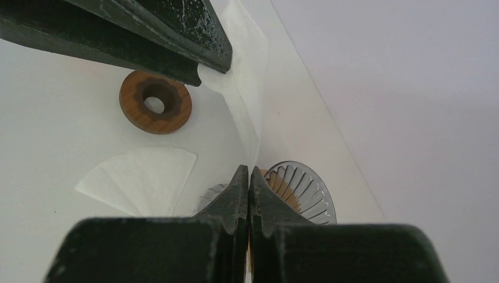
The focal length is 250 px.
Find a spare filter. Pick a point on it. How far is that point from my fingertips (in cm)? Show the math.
Where the fingertips would meet: at (248, 170), depth ≈ 14.9 cm
Spare filter: at (142, 177), depth ≈ 33.5 cm
Forward = object depth − fingertip depth = 33.5 − 14.9 = 18.6 cm
Right of the fingertips ≈ -14.4 cm
Down from the fingertips ≈ 3.0 cm
Straight-line distance = √(forward² + right² + down²) = √(18.6² + (-14.4)² + 3.0²) = 23.7 cm
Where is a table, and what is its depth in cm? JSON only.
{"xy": [59, 130], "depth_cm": 29.8}
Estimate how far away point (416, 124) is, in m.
0.53
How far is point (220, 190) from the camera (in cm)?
39.7
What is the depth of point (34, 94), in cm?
29.6
